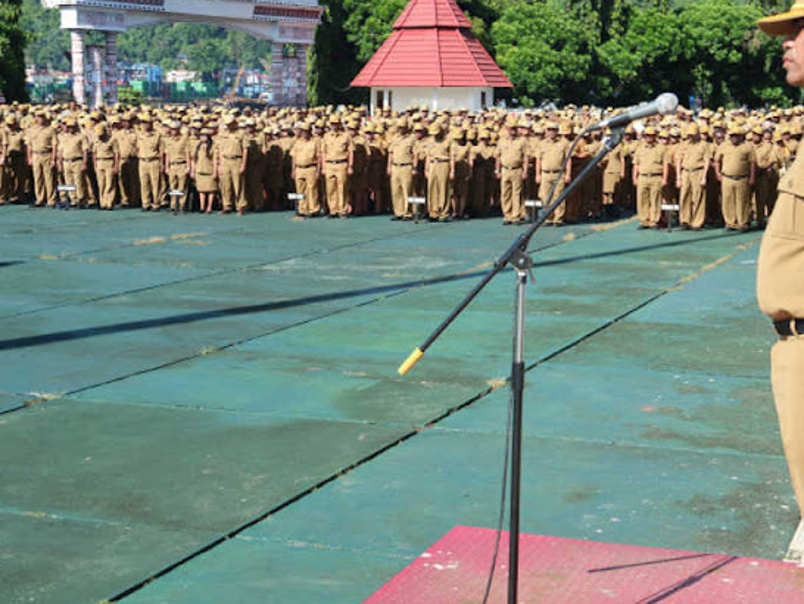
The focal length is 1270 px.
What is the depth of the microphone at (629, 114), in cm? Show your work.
Edge pixels: (588, 127), (678, 100)
Physical span parallel to the image plane ≈ 26.1 cm
Span in the image = √((678 − 588)² + (127 − 100)²) = 94 px
Distance = focal length × physical span / span in the image = 1270 × 26.1 / 94 = 352.6 cm
